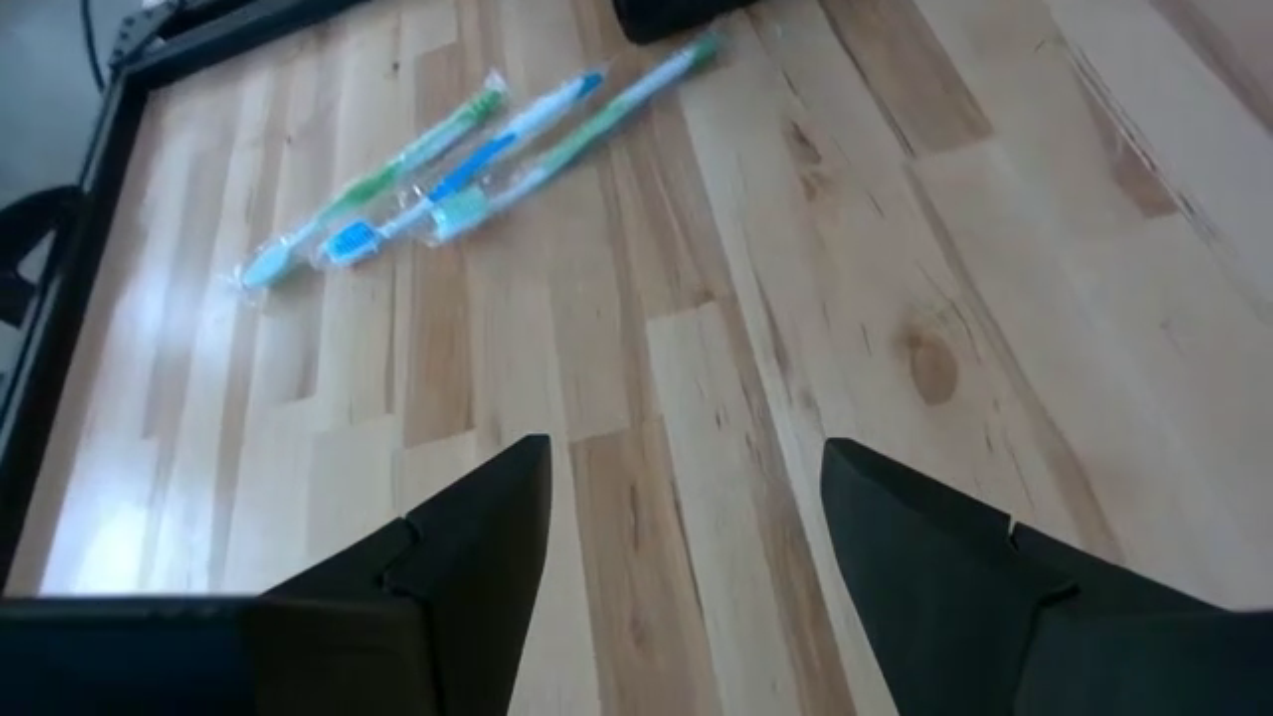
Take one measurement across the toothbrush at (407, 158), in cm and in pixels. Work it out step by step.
True size ≈ 19.4 cm
Endpoints: (241, 286), (503, 85)
Apparent size = √((503 - 241)² + (286 - 85)²) = 330 px
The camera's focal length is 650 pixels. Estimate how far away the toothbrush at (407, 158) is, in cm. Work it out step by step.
Depth = focal length · true size / apparent size = 650 · 19.4 / 330 = 38.2 cm
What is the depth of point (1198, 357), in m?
0.228
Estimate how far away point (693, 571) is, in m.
0.245
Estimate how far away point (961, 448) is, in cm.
23.7
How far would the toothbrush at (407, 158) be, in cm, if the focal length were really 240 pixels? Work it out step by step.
Depth = focal length · true size / apparent size = 240 · 19.4 / 330 = 14.1 cm
